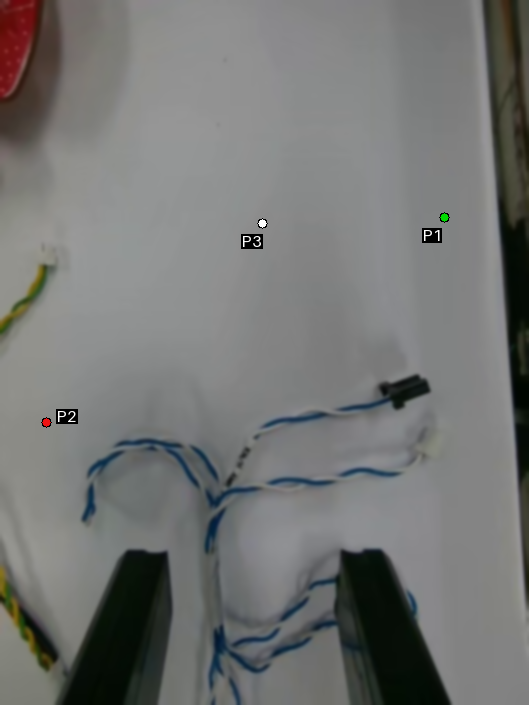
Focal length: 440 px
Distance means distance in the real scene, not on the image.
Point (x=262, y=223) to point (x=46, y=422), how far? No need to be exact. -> 78mm
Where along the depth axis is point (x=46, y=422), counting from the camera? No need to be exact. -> 116mm
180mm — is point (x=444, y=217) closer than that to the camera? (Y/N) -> Y
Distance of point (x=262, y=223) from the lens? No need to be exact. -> 113mm
